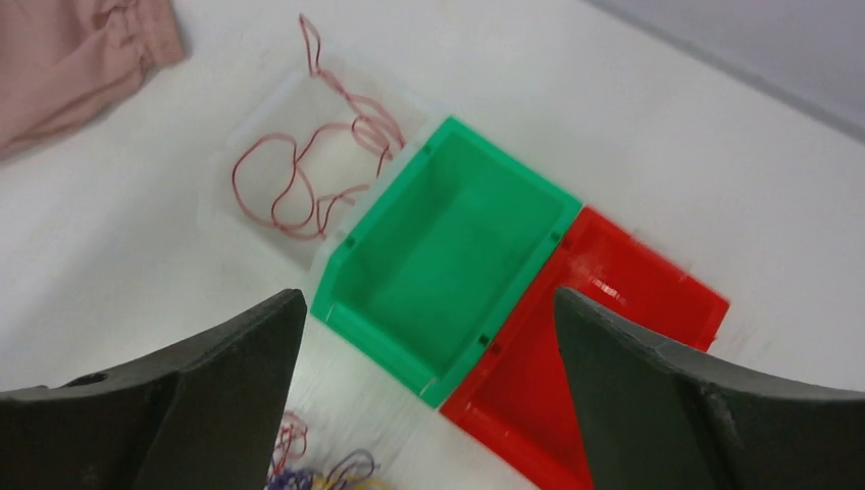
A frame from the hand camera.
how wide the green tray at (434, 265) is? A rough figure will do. ~5 in
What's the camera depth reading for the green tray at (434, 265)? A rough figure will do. ~15 in
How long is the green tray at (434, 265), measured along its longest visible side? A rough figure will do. ~7 in
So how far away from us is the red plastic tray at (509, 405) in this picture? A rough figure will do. ~14 in
